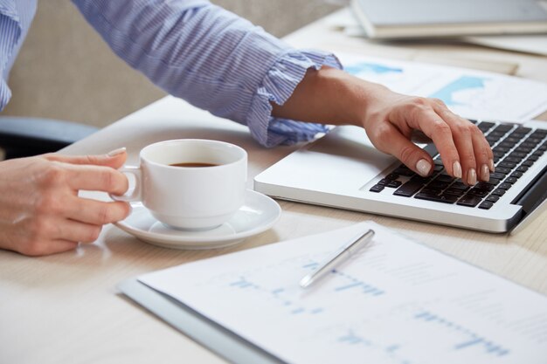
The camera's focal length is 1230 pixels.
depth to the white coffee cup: 1.01 m
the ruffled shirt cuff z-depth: 1.34 m
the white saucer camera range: 1.01 m
